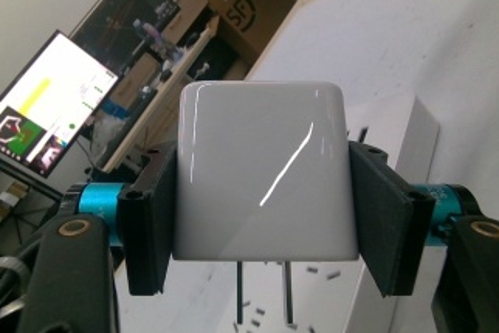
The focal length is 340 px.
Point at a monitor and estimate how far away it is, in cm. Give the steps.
Position in the image: (28, 126)
Edge pixels: (6, 156), (87, 53)
Span in the image = √((87 - 6)² + (156 - 53)²) = 131 px
True span ≈ 59.6 cm
Depth = focal length · true span / span in the image = 340 · 59.6 / 131 = 154.7 cm
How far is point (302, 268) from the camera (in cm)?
18.0
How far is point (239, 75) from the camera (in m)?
2.74
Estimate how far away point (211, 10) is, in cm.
243.4
